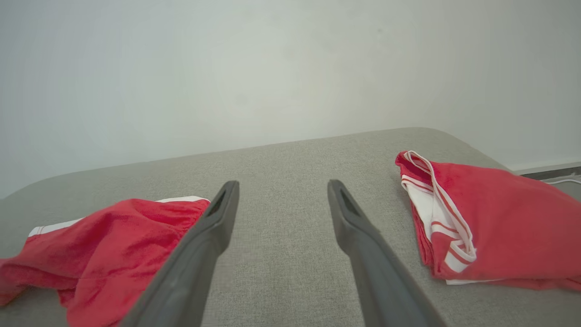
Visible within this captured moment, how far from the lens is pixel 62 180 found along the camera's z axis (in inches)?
18.31

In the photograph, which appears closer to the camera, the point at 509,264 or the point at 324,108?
the point at 509,264

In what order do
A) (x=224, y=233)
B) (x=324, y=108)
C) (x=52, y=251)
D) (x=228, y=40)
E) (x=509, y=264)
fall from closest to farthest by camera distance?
(x=224, y=233), (x=509, y=264), (x=52, y=251), (x=228, y=40), (x=324, y=108)

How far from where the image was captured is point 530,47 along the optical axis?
0.513 meters

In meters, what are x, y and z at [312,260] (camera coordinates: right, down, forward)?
(0.022, 0.082, 0.227)

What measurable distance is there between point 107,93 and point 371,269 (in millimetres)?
755

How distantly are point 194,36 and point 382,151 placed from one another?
1.622ft

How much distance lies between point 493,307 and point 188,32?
687 mm

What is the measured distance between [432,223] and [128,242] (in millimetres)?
284

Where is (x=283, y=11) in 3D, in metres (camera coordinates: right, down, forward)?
(-0.017, -0.376, 0.490)

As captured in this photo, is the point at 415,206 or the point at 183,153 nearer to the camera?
the point at 415,206

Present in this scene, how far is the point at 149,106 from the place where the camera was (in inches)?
23.14

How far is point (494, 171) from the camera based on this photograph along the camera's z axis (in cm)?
24.3

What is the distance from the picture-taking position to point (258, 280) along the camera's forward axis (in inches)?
8.54

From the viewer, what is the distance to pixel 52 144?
633mm

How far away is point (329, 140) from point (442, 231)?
30.3 cm

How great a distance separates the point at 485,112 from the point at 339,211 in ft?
2.493

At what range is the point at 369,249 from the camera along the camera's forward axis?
0.074 metres

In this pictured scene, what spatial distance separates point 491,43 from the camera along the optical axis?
515mm

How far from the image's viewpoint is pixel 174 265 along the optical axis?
66 millimetres

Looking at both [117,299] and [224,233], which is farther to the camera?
[117,299]

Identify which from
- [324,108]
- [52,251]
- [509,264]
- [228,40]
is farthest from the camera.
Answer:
[324,108]

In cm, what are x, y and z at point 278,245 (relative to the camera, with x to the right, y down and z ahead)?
(-1.3, 7.2, 24.6)
